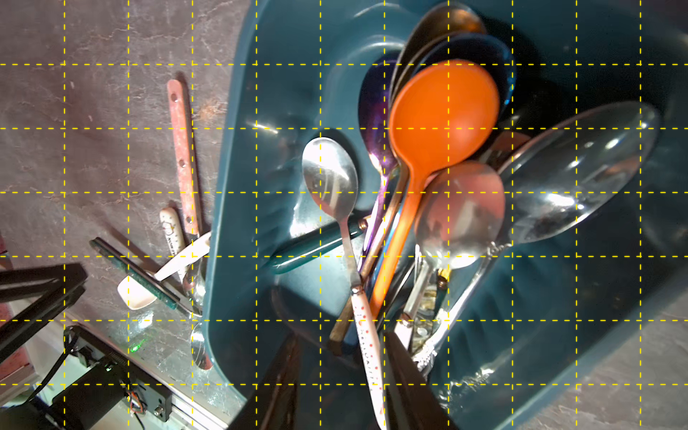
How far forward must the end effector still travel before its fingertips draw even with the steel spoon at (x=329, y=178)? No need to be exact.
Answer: 0.09 m or so.
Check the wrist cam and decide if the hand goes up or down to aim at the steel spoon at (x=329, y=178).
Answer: Shift up.
